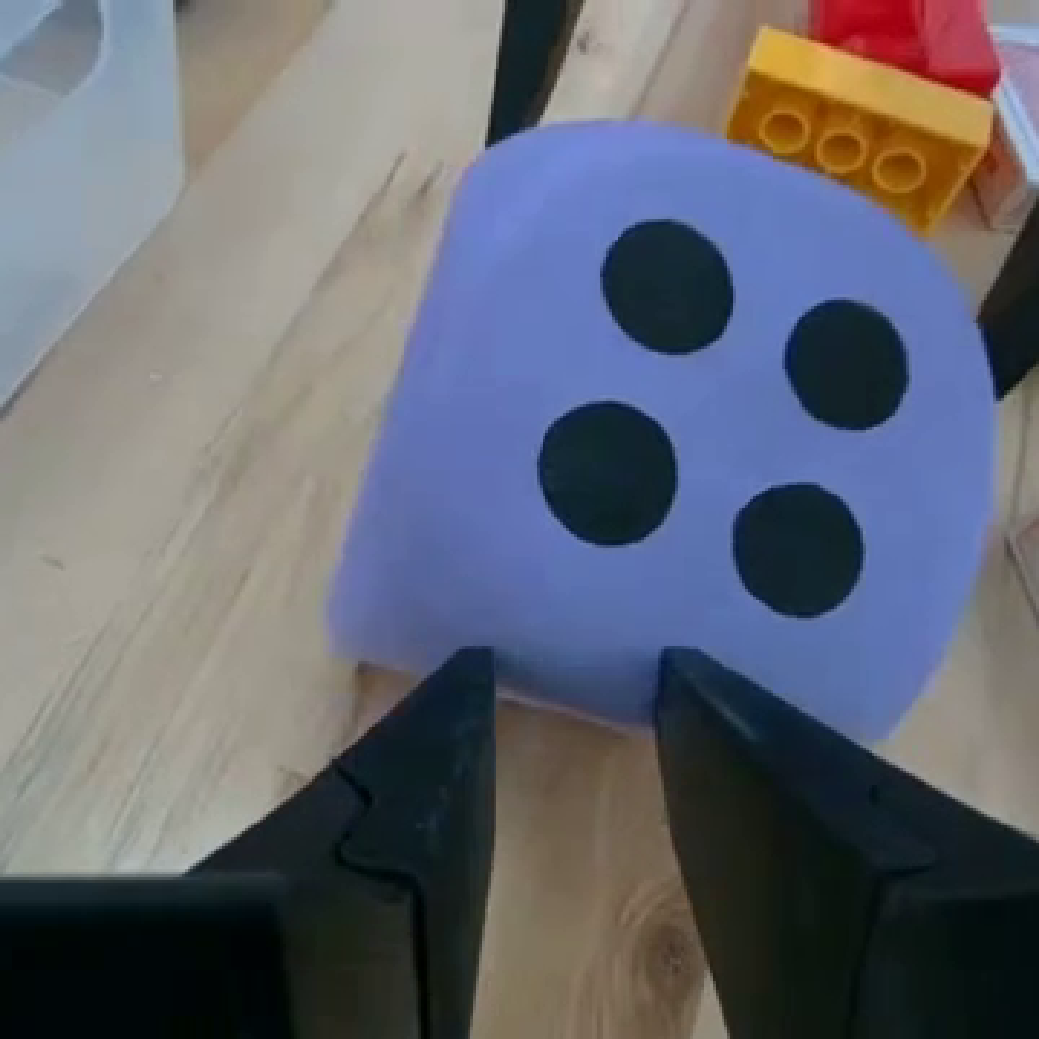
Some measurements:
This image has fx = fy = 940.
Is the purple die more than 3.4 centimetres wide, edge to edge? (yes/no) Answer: yes
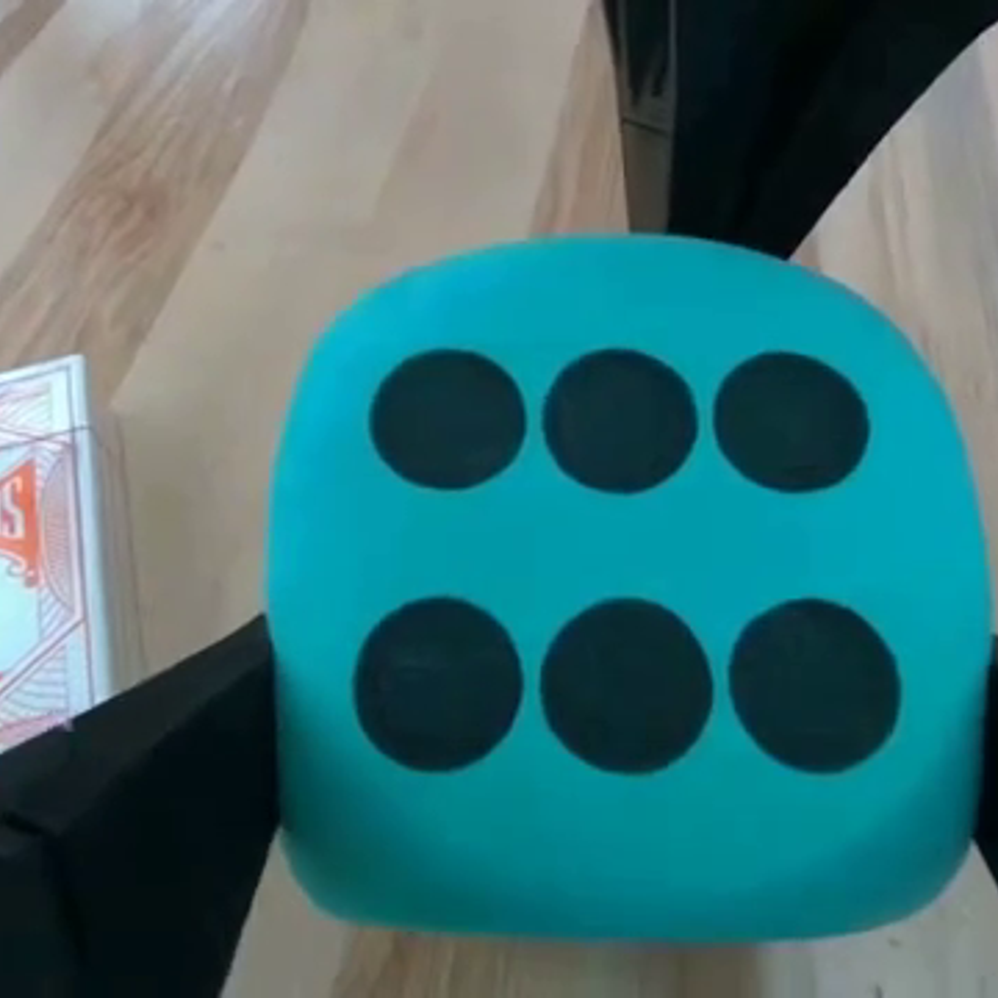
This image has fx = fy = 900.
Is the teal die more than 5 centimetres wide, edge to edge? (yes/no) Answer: yes
